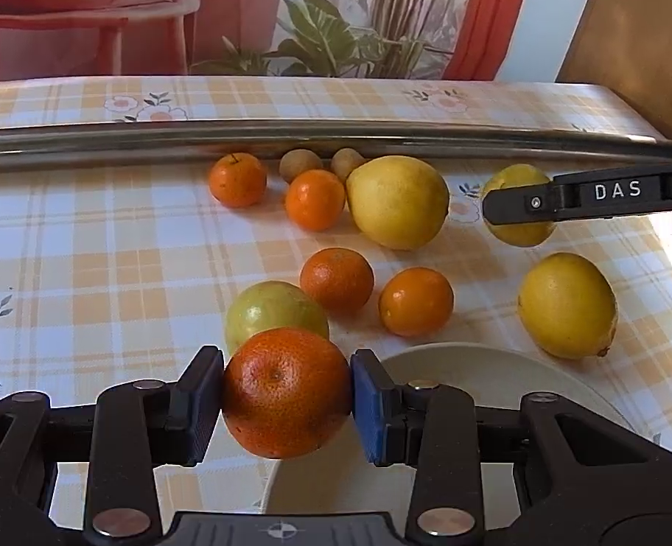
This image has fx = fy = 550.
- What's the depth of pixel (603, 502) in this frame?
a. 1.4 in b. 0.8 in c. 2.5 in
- c. 2.5 in
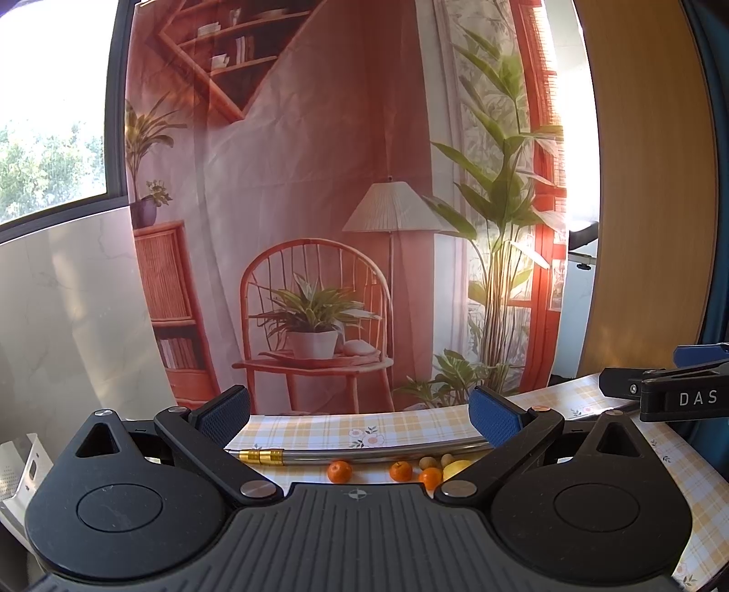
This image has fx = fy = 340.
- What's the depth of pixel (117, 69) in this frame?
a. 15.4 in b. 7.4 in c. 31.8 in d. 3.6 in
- c. 31.8 in
